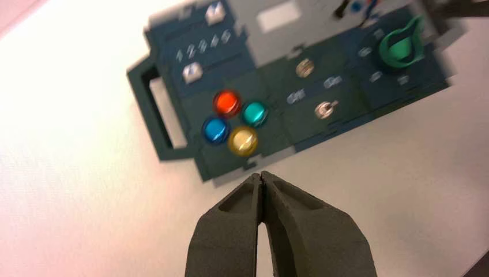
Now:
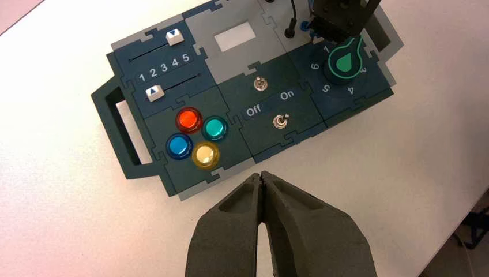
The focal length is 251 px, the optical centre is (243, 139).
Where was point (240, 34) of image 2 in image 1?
[285, 12]
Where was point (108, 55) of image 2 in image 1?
[144, 32]
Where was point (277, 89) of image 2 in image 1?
[322, 74]
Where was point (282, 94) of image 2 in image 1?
[328, 80]
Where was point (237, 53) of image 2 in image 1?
[281, 34]
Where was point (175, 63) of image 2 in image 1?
[215, 41]
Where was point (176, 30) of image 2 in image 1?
[217, 4]
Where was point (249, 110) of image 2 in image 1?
[291, 96]
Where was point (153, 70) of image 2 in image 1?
[191, 48]
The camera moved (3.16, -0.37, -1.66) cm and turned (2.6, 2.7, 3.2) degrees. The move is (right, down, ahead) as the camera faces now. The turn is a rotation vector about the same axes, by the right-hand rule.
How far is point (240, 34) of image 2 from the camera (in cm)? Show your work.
In image 1: (285, 12)
Lens distortion: small
Corrected for the turn = (285, 12) rotated by (-2.6, -2.7, -3.2) degrees = (266, 25)
Disparity in x = 266 - 240 = 26 px
Pixels from centre = 266 - 243 = 23 px
Depth = (focal length × move right - pixels from centre × move ahead) / disparity = (251 × 3.16 - 23 × (-1.66)) / 26 = (793.16 - (-38.18)) / 26 = 831.34 / 26 = 32.0 cm
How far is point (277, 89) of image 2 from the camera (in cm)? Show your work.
In image 1: (322, 74)
Lens distortion: small
Corrected for the turn = (322, 74) rotated by (-2.6, -2.7, -3.2) degrees = (305, 83)
Disparity in x = 305 - 277 = 28 px
Pixels from centre = 305 - 243 = 62 px
Depth = (focal length × move right - pixels from centre × move ahead) / disparity = (251 × 3.16 - 62 × (-1.66)) / 28 = (793.16 - (-102.92)) / 28 = 896.08 / 28 = 32.0 cm
